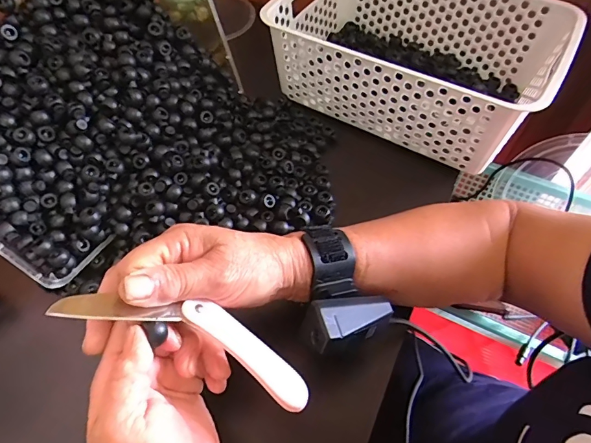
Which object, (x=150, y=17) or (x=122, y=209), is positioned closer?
(x=122, y=209)

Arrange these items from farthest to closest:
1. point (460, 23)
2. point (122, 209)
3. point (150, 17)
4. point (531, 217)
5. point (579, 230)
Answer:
point (460, 23) > point (150, 17) > point (122, 209) > point (531, 217) > point (579, 230)

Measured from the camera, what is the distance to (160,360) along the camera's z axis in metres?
0.260

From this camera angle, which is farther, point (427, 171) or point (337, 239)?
point (427, 171)

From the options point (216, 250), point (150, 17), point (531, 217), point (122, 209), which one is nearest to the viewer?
point (216, 250)

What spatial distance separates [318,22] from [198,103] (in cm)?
23.2

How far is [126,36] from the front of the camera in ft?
1.368

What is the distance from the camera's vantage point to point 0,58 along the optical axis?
1.219 ft

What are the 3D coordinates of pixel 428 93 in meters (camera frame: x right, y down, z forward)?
(0.130, -0.125, 0.388)

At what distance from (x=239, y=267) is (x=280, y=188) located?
0.175 m

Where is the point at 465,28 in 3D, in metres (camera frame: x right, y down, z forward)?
(0.222, -0.252, 0.518)

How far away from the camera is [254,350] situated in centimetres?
25.6

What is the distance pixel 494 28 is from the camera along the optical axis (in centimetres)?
49.7

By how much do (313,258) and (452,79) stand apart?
1.261 ft

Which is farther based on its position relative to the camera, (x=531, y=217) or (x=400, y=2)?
(x=400, y=2)

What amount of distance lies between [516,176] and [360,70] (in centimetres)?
42.2

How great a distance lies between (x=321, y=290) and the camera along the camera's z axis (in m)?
0.297

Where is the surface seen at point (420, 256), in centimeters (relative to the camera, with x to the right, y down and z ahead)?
(10.0, 2.7, 32.1)

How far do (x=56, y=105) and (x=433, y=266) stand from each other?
36.7cm

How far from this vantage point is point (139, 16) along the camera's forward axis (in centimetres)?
42.5

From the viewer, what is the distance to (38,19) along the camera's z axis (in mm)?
387

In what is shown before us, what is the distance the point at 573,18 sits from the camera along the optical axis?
0.427 m

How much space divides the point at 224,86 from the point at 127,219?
0.635ft
